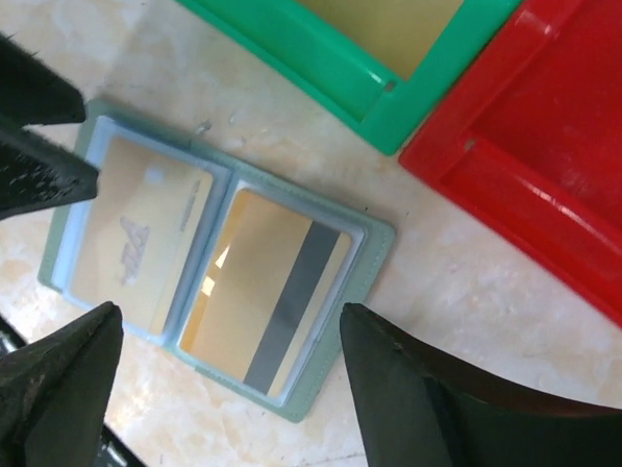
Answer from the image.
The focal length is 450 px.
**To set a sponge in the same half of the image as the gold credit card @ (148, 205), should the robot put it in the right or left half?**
Left

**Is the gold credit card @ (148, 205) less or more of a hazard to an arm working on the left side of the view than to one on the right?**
More

